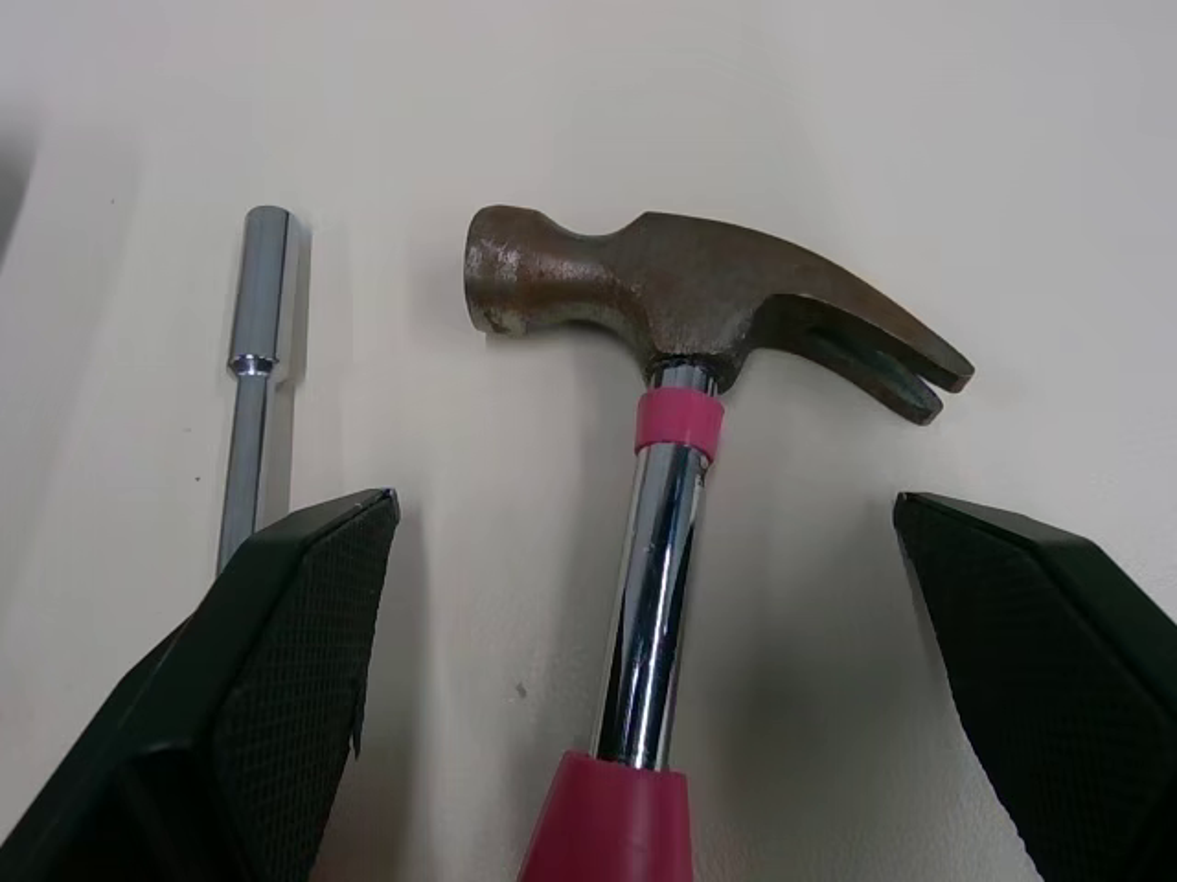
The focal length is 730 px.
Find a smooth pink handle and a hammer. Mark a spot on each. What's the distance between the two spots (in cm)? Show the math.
Smooth pink handle: at (615, 822), depth ≈ 8.0 cm
Hammer: at (696, 293), depth ≈ 10.5 cm
Gap in the image plane ≈ 6.5 cm
Depth gap = 10.5 - 8.0 = 2.5 cm
Straight-line distance = sqrt(gap in the image plane^2 + depth gap^2) = sqrt(6.5^2 + 2.5^2) = 7.0 cm
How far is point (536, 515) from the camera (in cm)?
10.9
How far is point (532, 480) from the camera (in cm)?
11.1
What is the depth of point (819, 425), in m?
0.111
